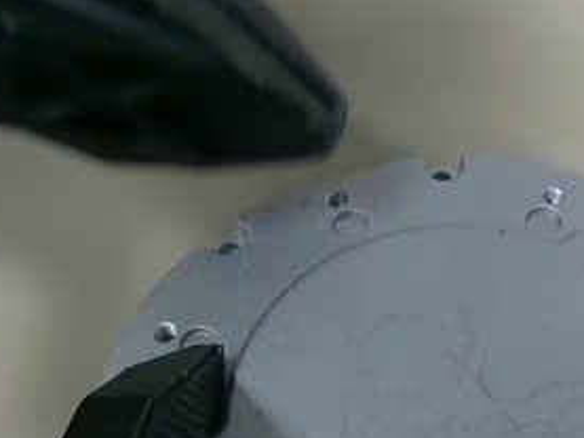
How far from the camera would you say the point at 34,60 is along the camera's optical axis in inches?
3.77

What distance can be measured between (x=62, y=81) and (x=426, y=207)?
0.161 ft

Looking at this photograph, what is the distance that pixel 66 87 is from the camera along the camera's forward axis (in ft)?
0.33

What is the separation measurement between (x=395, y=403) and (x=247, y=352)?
0.02 meters

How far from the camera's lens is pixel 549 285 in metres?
0.10

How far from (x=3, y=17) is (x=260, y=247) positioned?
0.04 metres

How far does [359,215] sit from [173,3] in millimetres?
37

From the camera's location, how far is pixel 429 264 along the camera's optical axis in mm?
103

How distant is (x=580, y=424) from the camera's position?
0.288 feet

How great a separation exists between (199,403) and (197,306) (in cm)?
2.0

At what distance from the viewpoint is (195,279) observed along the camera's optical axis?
0.361 ft

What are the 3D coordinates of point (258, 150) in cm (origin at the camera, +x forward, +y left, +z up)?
(10.7, 0.4, 0.9)

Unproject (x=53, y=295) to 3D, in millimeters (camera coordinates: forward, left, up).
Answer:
(134, 37, -12)

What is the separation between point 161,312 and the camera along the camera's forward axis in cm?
10.7

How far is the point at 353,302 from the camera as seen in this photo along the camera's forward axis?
0.329 ft

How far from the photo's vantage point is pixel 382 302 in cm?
10.0

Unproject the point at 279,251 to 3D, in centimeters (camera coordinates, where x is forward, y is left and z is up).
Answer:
(11.0, 0.1, -0.4)
